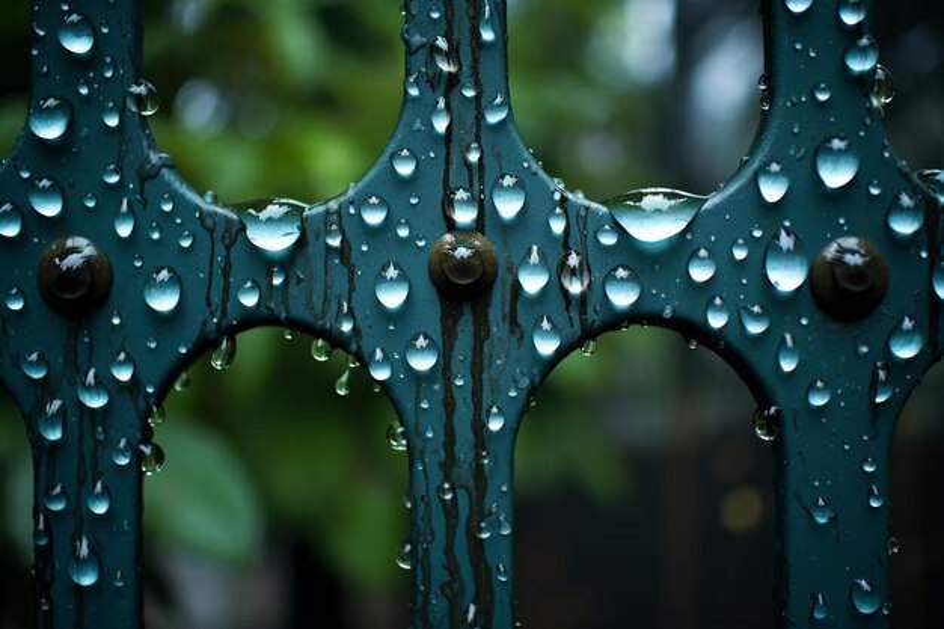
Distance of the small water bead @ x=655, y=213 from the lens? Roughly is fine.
about 16 centimetres
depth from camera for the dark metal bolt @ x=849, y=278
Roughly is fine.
about 16 centimetres
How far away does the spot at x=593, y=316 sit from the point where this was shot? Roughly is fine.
about 16 centimetres
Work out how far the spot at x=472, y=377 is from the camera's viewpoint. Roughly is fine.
about 16 centimetres
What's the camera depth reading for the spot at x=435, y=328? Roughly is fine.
about 16 centimetres
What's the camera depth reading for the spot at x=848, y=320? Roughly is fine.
about 16 centimetres
